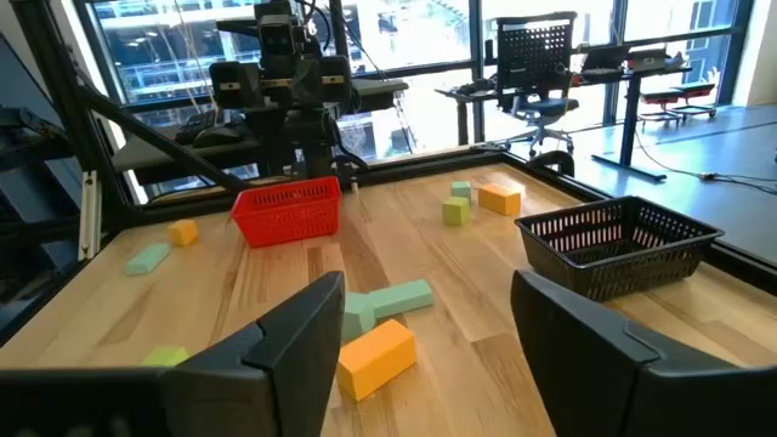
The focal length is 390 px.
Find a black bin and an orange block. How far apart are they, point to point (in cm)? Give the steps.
Black bin: at (602, 248), depth ≈ 45.6 cm
Orange block: at (379, 353), depth ≈ 29.8 cm
Gap across the image ≈ 26.2 cm
Depth gap = 45.6 - 29.8 = 15.8 cm
Distance = √(gap across the image² + depth gap²) = √(26.2² + 15.8²) = 30.6 cm
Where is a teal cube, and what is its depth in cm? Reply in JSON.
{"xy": [459, 187], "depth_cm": 63.9}
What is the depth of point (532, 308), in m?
0.09
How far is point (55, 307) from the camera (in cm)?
46.4
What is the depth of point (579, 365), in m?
0.07
